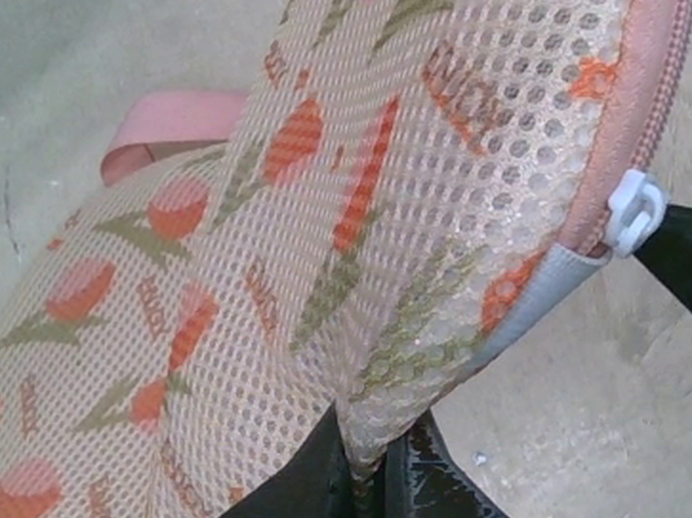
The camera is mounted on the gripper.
Which is closer to the camera if you compare pixel (305, 311) and pixel (395, 395)?
Pixel (395, 395)
Can you tell how far pixel (513, 284) is from the camera?
10.0 centimeters
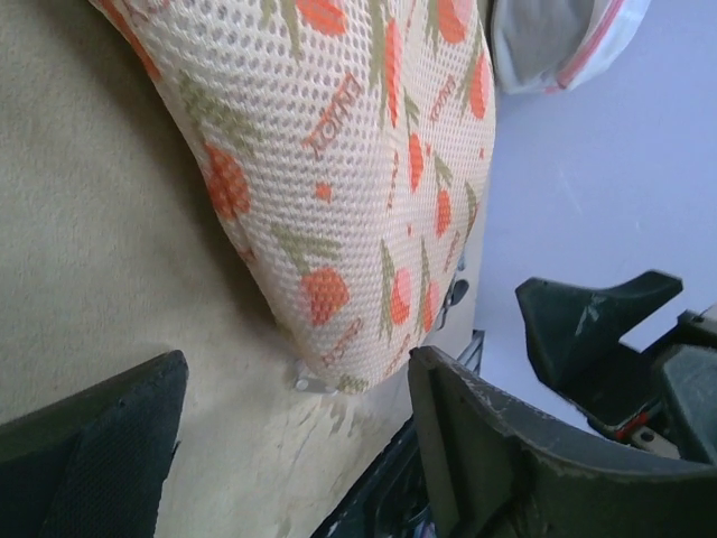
Which is closer to the camera if you compare pixel (168, 378) and pixel (179, 39)?
Pixel (179, 39)
Can you tell how far pixel (335, 174) is from the camera?
12.2 centimeters
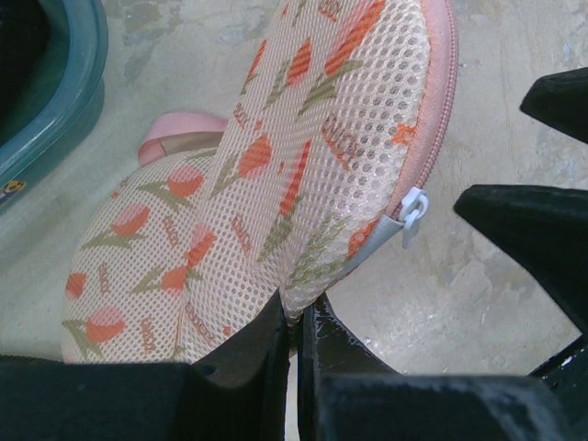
Which is closer to the camera if you compare pixel (253, 330) and pixel (383, 339)?
Pixel (253, 330)
Can you tell how far pixel (202, 312) is from the camera?
15.9 centimeters
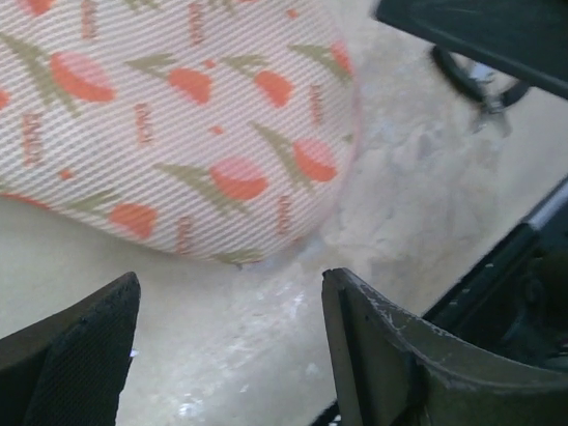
Which is closer to the camera if you compare pixel (165, 361) and pixel (377, 107)?
Pixel (165, 361)
Can you tell how far pixel (218, 140) is from the camera?
21.9 centimeters
